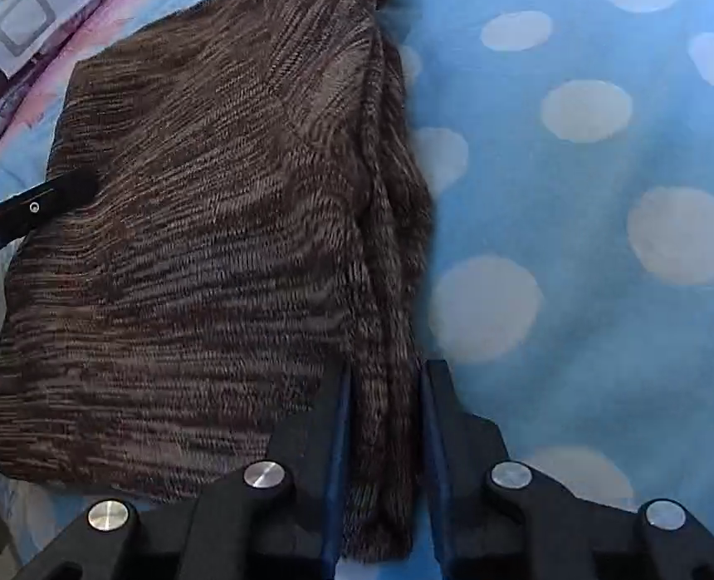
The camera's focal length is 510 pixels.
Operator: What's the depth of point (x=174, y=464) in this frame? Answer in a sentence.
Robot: Measured from the camera, point (x=174, y=464) is 13.6 cm away.
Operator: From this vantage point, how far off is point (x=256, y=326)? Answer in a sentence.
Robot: The distance from the camera to point (x=256, y=326) is 13.3 cm.
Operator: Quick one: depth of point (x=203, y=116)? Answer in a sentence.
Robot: Point (x=203, y=116) appears at a camera distance of 18.2 cm.
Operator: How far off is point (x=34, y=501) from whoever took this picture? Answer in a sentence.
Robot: Along the camera's viewing axis, point (x=34, y=501) is 17.9 cm out.
